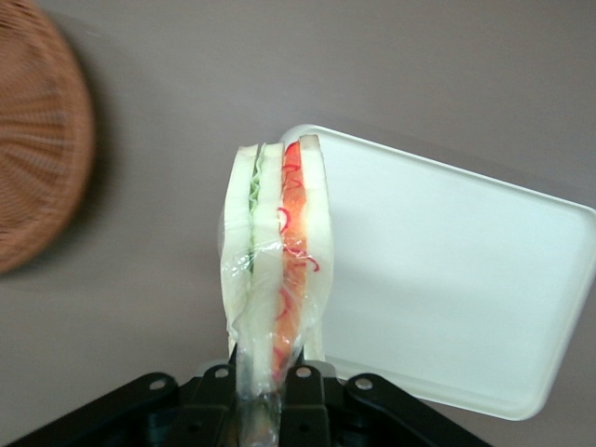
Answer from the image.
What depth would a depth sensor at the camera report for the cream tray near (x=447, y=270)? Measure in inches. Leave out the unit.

16.2

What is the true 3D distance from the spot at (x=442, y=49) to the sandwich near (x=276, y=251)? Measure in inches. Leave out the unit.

13.8

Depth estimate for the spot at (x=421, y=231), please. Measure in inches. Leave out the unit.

15.9

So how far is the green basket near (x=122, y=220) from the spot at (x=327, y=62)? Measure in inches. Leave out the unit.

no green basket visible

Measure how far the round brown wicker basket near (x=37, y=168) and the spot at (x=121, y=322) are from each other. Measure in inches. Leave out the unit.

7.4

